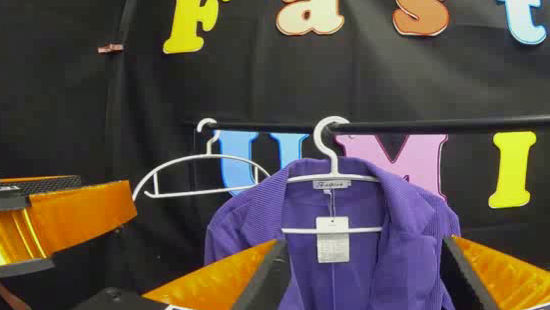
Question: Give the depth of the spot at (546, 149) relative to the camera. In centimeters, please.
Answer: 77.2 cm.

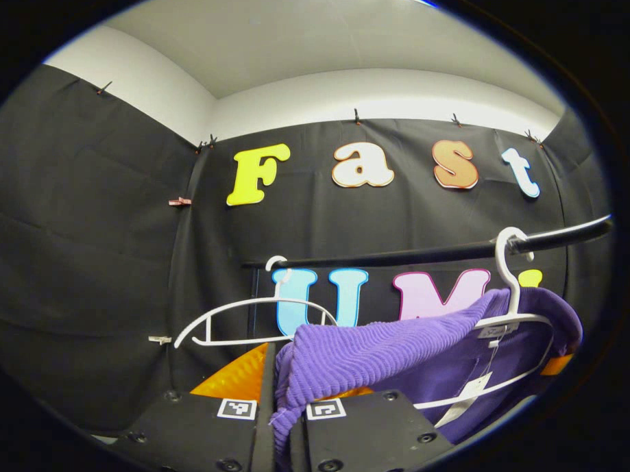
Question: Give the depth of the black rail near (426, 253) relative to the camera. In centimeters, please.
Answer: 21.7 cm.

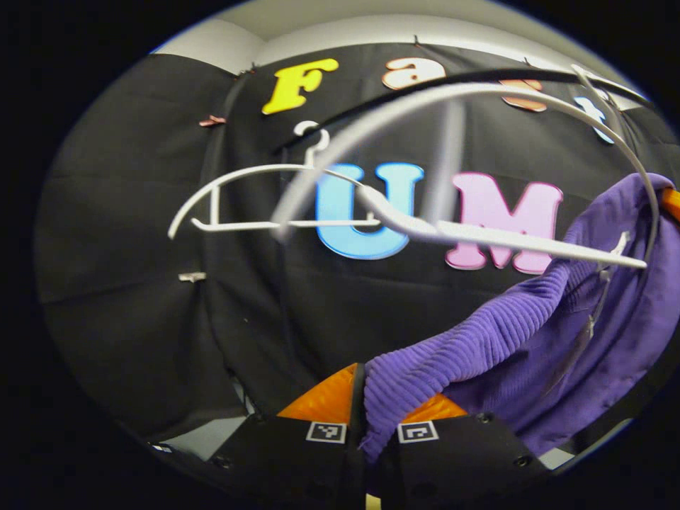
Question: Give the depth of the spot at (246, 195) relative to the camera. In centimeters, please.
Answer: 74.9 cm.

